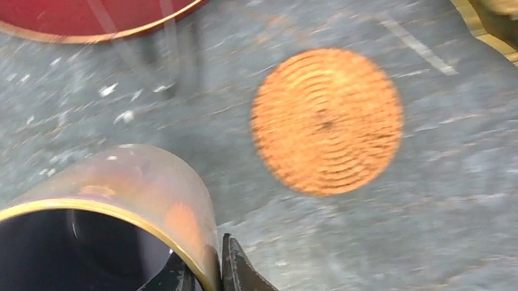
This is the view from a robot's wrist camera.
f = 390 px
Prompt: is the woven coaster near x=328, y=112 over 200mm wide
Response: Nope.

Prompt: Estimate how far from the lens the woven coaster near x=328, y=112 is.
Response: Around 28.2cm.

